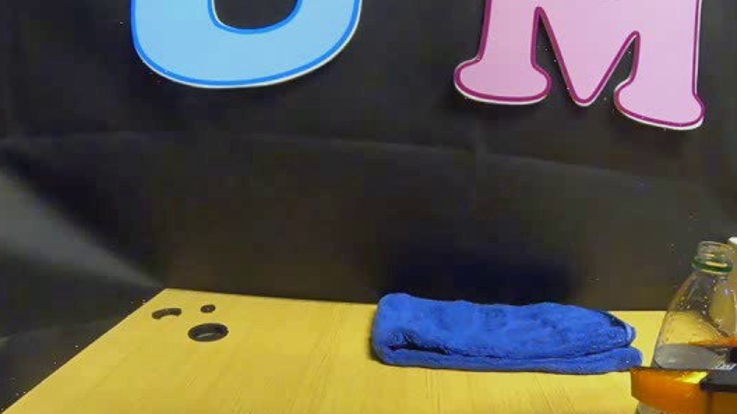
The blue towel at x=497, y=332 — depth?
around 53.8cm

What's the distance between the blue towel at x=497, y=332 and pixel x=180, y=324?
around 43.6cm

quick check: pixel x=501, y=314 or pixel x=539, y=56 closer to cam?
pixel x=539, y=56

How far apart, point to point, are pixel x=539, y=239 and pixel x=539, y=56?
around 27.1cm

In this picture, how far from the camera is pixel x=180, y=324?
around 56.3cm

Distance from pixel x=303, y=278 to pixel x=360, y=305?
around 9.9cm

